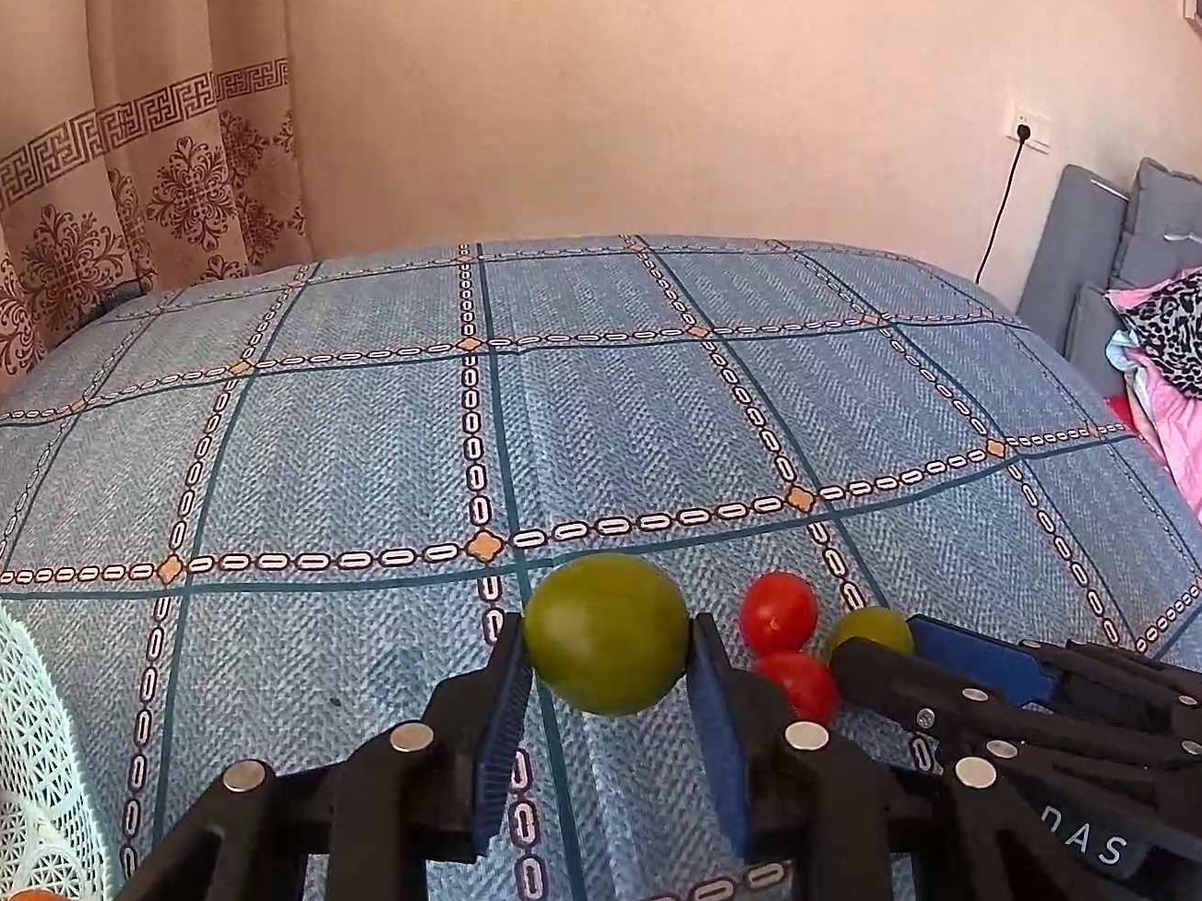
Operator: If you measured straight from the blue checked bedspread located at <265, 506> to the large green tomato located at <608, 619> with a ruler, what would you get?
Robot: About 16.1 cm.
Operator: Is the large green tomato located at <608, 619>'s width bigger than 7.5 cm?
Robot: no
